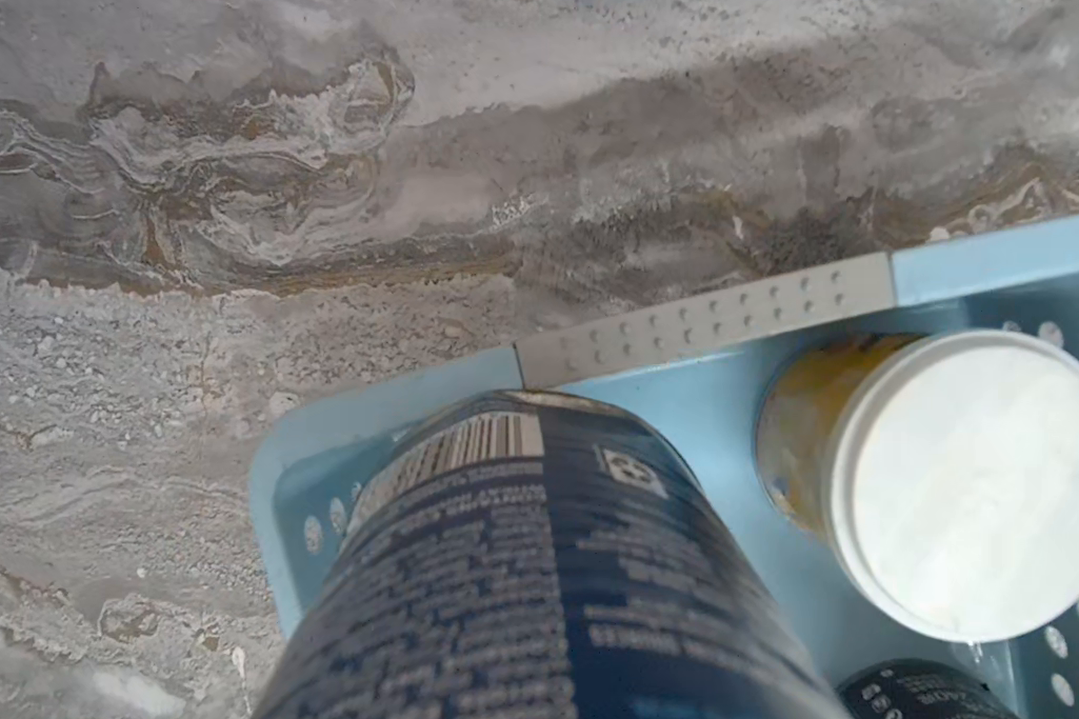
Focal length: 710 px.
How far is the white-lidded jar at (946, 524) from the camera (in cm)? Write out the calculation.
Actual size: about 6.3 cm
Edges: (935, 337), (954, 642)
Apparent size = sqrt((954 - 935)^2 + (642 - 337)^2) = 306 px
Distance from the camera = focal length * actual size / apparent size = 710 * 6.3 / 306 = 14.6 cm
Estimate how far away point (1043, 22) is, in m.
0.21
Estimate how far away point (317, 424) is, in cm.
15.3
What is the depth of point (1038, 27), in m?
0.21
